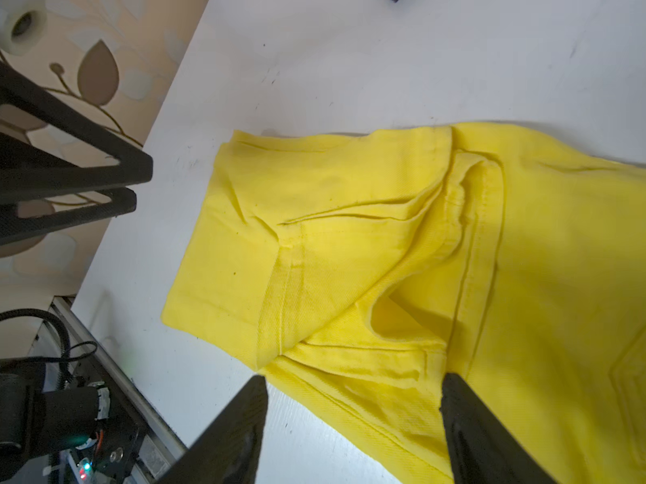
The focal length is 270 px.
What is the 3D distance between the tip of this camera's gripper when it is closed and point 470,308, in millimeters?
131

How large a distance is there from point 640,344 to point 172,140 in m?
0.600

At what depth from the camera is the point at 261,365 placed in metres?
0.252

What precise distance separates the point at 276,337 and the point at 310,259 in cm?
7.0

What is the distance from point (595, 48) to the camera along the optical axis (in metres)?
0.183

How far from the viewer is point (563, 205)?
16.9cm

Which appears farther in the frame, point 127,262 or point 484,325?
point 127,262

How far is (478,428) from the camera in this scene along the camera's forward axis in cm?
6.6

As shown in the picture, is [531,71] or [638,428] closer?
[638,428]

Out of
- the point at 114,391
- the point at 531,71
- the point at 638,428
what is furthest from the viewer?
the point at 114,391

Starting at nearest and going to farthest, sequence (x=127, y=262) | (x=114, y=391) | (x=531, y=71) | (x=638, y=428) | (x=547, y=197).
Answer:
(x=638, y=428)
(x=547, y=197)
(x=531, y=71)
(x=114, y=391)
(x=127, y=262)

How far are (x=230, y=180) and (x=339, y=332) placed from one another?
0.246 m

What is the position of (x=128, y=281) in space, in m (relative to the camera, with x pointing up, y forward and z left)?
(-0.054, 0.435, 0.284)

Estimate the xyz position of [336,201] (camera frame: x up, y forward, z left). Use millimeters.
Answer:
(37, 263, -15)

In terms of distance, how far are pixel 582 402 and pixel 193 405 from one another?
0.331m

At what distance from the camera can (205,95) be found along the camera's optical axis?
0.477 meters

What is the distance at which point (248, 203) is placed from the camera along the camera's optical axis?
1.101 feet

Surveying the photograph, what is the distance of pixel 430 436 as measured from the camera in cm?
17.4

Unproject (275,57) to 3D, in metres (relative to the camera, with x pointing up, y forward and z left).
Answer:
(0.254, 0.402, 0.068)

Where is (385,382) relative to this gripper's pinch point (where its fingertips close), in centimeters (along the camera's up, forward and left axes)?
(-4.8, 10.2, -3.8)

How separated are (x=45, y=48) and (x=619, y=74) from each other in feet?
2.563

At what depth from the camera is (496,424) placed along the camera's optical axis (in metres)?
0.066

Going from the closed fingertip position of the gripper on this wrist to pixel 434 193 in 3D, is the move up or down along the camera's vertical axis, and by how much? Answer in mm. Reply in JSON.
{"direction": "up", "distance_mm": 84}

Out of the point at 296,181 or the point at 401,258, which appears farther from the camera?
the point at 296,181

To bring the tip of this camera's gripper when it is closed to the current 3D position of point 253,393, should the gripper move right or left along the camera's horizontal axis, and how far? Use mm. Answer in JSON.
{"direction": "left", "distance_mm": 30}

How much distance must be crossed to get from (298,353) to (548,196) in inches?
8.79

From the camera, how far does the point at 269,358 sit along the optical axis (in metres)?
0.247
